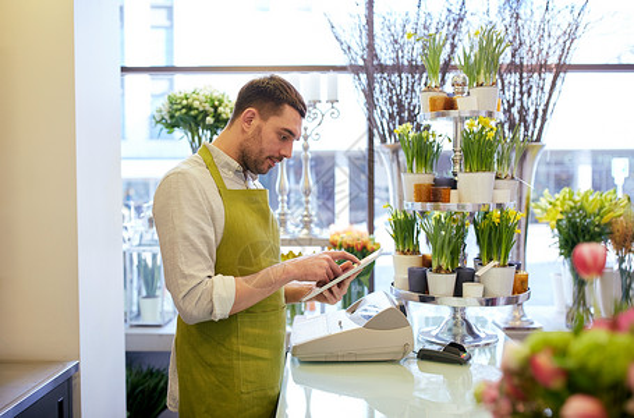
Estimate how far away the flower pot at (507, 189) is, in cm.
217.8
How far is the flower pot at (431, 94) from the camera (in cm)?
222.7
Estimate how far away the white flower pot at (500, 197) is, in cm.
215.6
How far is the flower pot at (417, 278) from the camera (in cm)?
214.1
